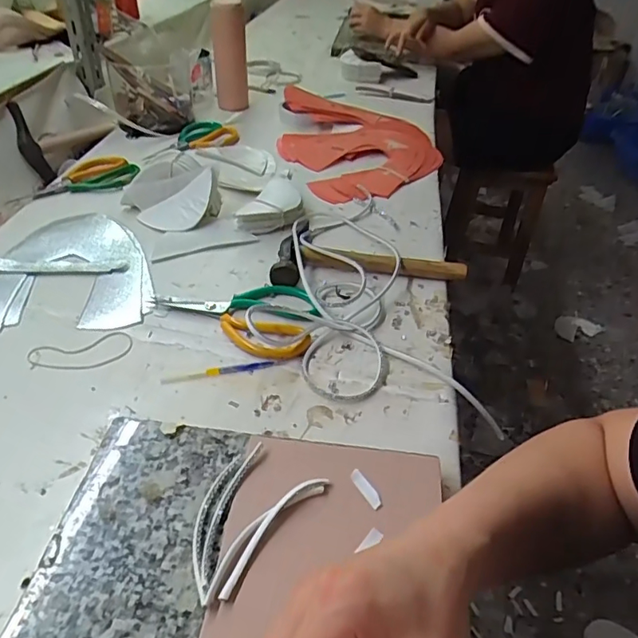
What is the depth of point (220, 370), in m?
0.525
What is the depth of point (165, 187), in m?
0.690
